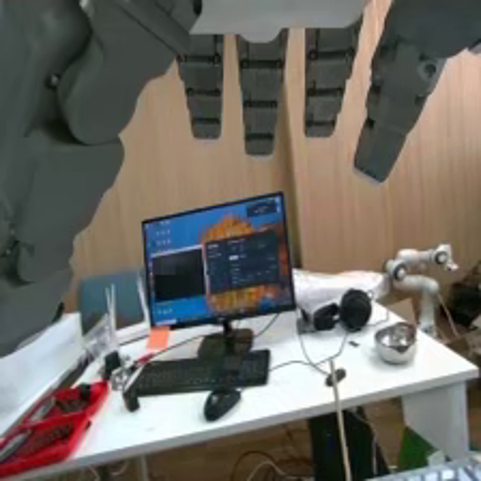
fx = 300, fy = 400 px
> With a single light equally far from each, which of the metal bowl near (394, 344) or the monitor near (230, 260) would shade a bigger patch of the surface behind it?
the monitor
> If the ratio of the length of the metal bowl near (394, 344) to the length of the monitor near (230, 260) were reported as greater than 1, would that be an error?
yes
